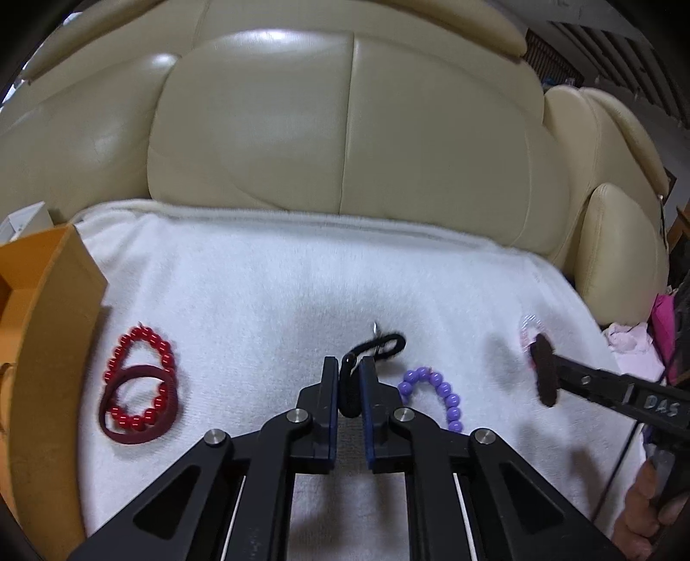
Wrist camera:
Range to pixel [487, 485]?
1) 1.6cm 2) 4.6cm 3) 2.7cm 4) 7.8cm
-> 2
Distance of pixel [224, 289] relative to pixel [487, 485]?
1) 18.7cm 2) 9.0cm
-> 1
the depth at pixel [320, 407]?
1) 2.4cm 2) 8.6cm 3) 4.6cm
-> 2
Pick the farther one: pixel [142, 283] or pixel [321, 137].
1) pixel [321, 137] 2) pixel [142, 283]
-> 1
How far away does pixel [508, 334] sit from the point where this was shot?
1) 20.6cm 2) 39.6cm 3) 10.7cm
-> 1
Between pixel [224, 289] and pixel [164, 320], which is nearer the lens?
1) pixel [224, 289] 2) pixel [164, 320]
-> 2
